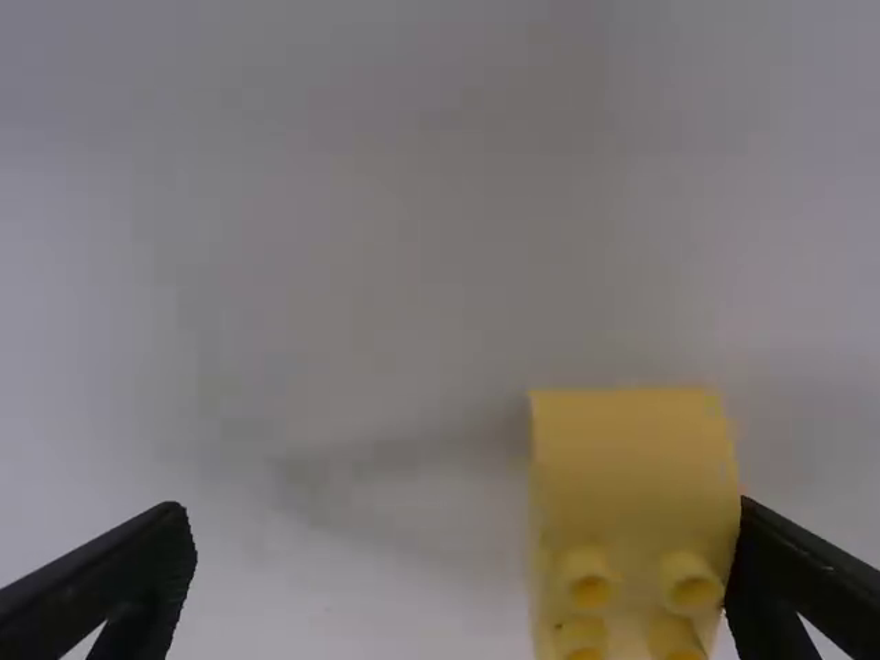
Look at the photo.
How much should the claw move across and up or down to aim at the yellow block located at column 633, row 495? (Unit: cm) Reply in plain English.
The in-plane displacement between the gripper axis and the yellow block located at column 633, row 495 amounts to 2.8 cm right and 1.4 cm up.
